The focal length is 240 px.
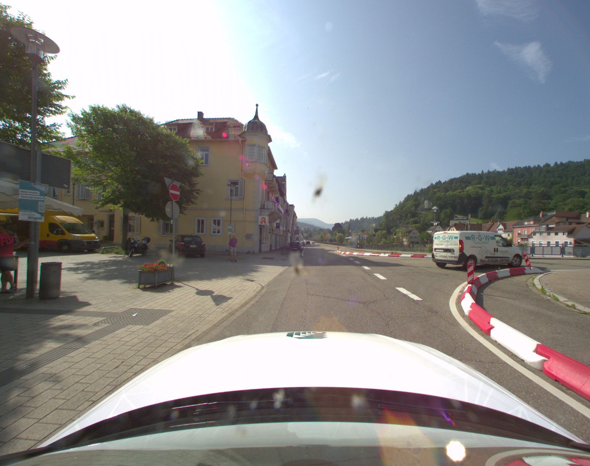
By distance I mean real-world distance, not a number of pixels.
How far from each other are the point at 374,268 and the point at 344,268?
1.48m

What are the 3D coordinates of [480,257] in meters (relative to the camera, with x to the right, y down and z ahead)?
(8.63, 1.14, 10.96)

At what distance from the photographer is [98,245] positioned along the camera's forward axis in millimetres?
17616

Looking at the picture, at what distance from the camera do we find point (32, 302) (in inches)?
208

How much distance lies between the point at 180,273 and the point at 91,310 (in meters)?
5.62

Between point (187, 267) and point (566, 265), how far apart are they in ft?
62.6

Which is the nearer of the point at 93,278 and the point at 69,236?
the point at 93,278

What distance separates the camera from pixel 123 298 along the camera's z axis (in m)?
5.87

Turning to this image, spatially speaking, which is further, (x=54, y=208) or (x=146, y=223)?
(x=146, y=223)

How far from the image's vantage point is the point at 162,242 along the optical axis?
78.0ft

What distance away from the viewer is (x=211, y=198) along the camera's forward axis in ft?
76.3

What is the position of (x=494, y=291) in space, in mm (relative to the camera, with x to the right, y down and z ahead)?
(5692, 1640, 6695)

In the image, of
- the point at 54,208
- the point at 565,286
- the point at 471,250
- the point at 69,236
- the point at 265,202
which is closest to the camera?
the point at 54,208

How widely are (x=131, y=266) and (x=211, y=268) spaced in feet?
12.7

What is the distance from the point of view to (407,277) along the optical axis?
912 centimetres

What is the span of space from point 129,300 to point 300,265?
9.07 m

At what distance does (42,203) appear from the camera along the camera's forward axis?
5937mm

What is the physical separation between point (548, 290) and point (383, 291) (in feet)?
14.5

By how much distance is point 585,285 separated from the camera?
22.2 feet

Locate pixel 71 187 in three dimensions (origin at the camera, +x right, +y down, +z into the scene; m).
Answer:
(-7.52, -1.50, 8.54)

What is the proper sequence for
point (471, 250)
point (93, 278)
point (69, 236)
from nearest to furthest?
point (93, 278) < point (471, 250) < point (69, 236)

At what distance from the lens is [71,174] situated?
852 cm

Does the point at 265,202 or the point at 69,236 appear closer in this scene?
the point at 69,236
